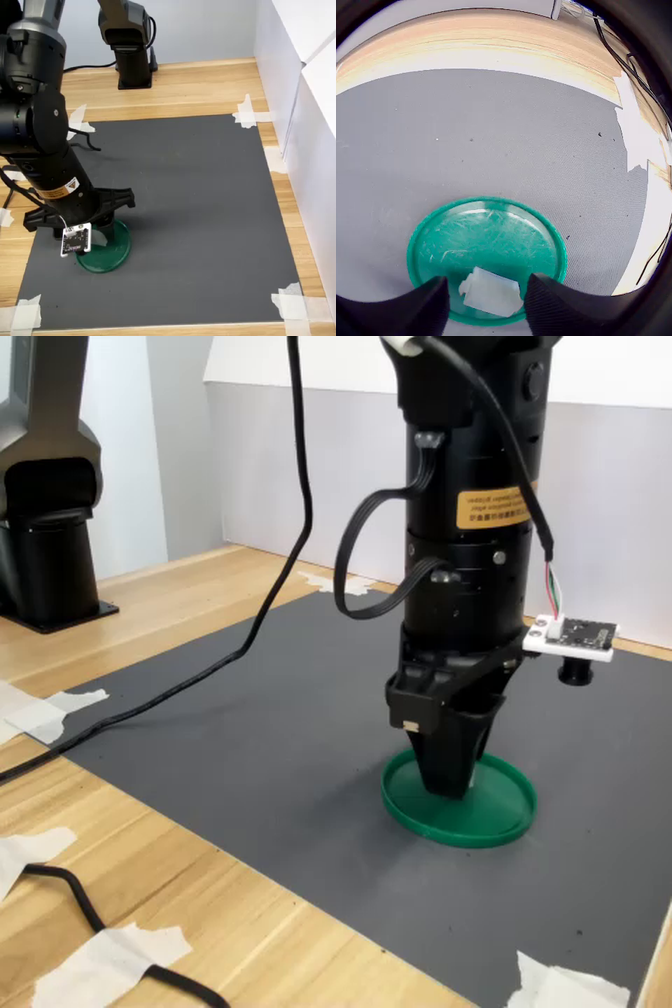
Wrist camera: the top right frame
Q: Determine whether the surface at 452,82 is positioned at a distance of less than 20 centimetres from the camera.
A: Yes
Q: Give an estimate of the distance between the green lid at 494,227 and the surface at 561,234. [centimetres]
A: Approx. 3.5 centimetres
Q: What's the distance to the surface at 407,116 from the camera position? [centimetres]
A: Approx. 9.8 centimetres
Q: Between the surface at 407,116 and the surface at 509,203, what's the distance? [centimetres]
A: Approx. 7.3 centimetres
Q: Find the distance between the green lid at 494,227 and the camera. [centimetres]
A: Approx. 8.9 centimetres
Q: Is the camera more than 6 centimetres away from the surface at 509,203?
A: Yes
